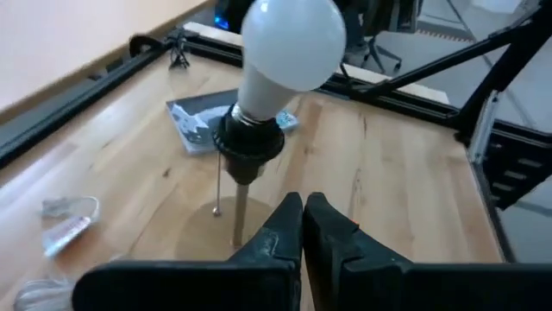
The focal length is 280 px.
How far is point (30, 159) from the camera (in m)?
0.40
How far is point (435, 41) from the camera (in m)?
3.14
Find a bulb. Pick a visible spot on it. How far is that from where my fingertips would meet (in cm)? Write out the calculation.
Where the fingertips would meet: pixel (303, 206), depth ≈ 11.0 cm
Bulb: pixel (291, 28), depth ≈ 14.0 cm
Ahead = object depth - fingertip depth = 14.0 - 11.0 = 3.0 cm
Right of the fingertips ≈ -0.3 cm
Down from the fingertips ≈ -8.4 cm
Total distance = √(ahead² + right² + down²) = √(3.0² + (-0.3)² + (-8.4)²) = 8.9 cm
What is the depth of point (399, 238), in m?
0.40
